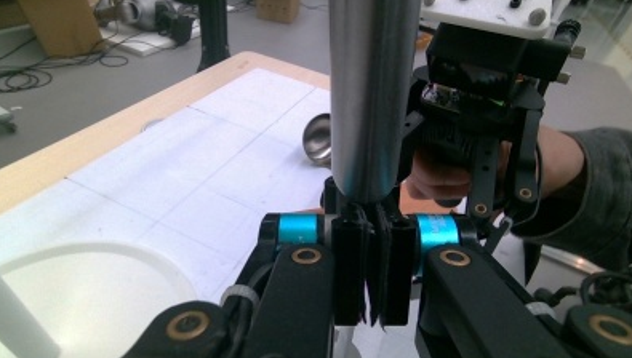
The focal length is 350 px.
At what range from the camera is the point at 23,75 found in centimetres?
174.7

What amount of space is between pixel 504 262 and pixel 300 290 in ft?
1.286

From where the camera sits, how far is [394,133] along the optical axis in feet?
0.278

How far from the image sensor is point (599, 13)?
429.5 cm

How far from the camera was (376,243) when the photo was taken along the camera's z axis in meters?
0.084

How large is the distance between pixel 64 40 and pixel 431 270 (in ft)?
8.040

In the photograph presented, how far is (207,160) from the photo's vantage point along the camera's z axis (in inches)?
17.65

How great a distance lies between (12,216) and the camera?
345 millimetres

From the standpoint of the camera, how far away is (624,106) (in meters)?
2.525

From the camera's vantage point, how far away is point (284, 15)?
9.514ft

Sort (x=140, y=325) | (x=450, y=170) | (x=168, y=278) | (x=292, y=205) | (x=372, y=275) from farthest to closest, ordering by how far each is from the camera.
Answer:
(x=292, y=205) > (x=168, y=278) > (x=140, y=325) > (x=450, y=170) > (x=372, y=275)

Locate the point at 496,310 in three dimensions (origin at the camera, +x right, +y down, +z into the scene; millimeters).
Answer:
(30, 22, 57)

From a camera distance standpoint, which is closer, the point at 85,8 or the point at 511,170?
the point at 511,170

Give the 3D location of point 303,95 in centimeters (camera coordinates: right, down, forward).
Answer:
(-2.2, -14.9, 61.9)

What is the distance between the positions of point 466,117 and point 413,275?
0.125 metres

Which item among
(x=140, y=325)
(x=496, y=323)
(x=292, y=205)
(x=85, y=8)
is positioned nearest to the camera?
(x=496, y=323)

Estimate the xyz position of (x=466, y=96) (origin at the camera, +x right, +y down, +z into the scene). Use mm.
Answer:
(79, -43, 180)

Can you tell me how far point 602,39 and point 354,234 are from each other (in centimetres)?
493.1

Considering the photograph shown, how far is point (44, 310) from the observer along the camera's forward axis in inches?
10.62

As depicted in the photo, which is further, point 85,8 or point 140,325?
point 85,8

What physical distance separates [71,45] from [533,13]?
2423 mm

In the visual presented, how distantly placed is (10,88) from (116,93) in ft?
1.448

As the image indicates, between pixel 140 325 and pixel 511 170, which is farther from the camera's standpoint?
pixel 140 325
